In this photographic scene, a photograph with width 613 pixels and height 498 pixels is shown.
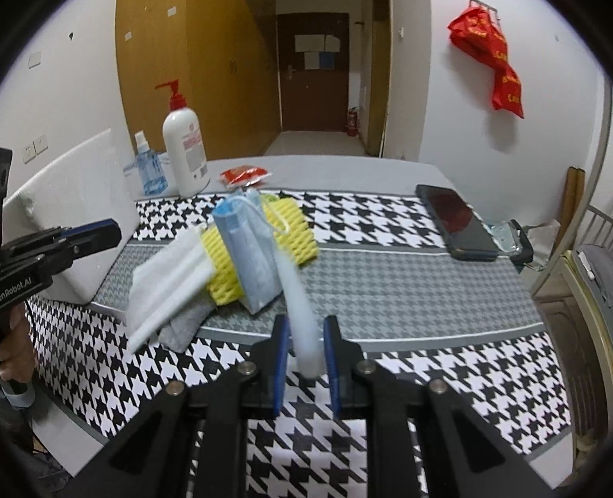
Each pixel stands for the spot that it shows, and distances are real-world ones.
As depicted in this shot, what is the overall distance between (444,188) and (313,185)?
21.8 centimetres

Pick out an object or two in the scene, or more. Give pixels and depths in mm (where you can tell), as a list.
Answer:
- pale soft strip (301, 307)
- houndstooth mat (422, 377): 143 mm

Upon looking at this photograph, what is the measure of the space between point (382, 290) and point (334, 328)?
0.377ft

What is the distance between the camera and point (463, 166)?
1.10m

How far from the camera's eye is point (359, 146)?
114.03 inches

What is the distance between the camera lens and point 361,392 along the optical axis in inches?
2.76

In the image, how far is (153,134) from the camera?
1.22m

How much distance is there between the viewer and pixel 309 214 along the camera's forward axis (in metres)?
0.30

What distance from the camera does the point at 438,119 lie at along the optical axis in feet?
3.16

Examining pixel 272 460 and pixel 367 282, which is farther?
pixel 367 282

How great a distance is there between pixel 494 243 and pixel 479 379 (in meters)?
0.18

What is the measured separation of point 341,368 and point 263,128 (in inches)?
116.90

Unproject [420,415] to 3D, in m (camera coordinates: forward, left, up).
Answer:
(0.061, -0.040, -0.057)

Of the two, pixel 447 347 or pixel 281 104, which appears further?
pixel 281 104

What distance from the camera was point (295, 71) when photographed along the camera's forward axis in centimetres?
287.8

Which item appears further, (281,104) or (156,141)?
(281,104)

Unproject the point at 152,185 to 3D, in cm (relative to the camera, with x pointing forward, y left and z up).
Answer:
(38.0, 29.3, 12.5)

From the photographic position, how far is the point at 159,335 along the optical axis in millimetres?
160
